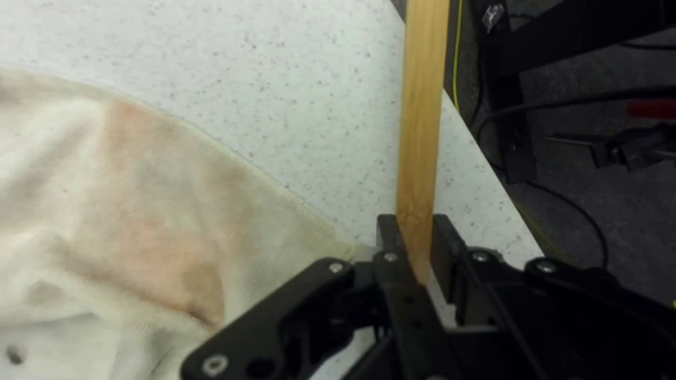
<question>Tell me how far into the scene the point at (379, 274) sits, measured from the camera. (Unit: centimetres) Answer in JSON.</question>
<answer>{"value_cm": 11.7}</answer>
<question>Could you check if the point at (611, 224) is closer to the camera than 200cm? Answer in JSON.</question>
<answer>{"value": true}</answer>
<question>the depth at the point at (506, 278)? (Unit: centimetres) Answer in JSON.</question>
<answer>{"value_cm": 11.4}</answer>
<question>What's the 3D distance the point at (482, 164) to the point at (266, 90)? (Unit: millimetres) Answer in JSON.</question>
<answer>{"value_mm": 121}</answer>
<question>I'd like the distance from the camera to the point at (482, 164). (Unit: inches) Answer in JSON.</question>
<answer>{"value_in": 8.0}</answer>
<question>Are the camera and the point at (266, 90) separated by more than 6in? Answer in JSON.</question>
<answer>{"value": true}</answer>
